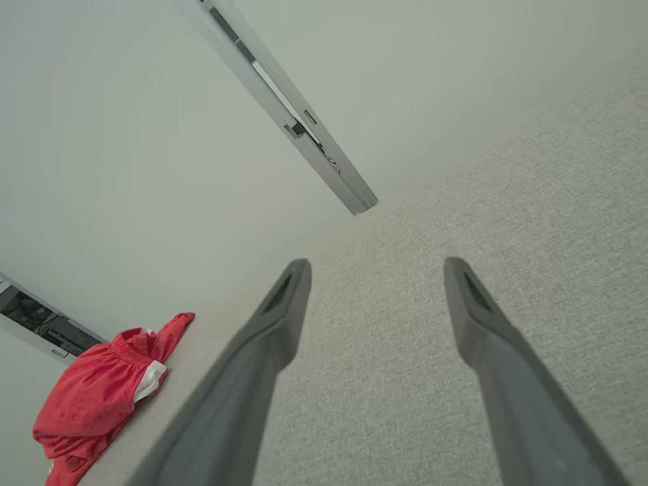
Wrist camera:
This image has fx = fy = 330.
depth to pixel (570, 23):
54.4 centimetres
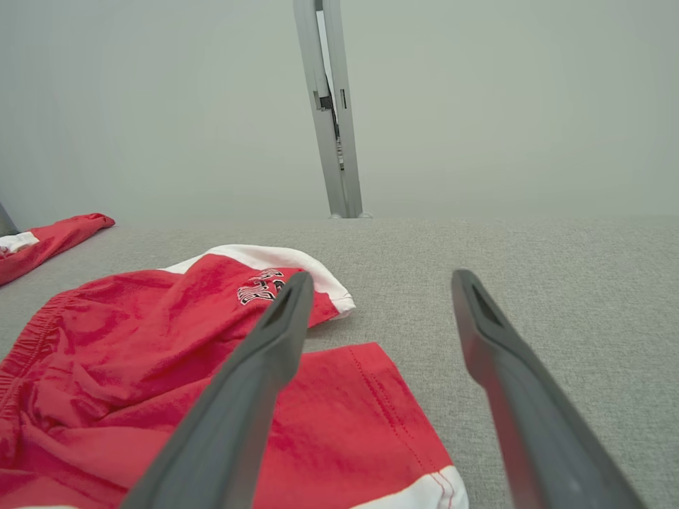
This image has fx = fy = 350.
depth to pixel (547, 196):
67.4 centimetres
